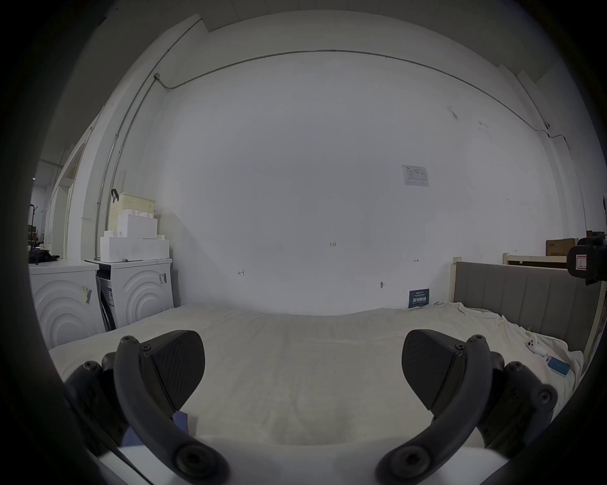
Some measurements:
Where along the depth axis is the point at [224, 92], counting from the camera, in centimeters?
Estimated at 132.8 centimeters.
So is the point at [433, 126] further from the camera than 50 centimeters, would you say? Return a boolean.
true
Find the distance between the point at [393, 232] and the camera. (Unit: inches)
The depth is 45.1 inches.
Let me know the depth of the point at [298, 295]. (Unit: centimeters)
Close to 118.4 centimeters.
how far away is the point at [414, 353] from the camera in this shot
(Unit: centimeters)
Roughly 6.6 centimeters from the viewpoint.
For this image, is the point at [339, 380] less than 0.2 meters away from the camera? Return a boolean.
false
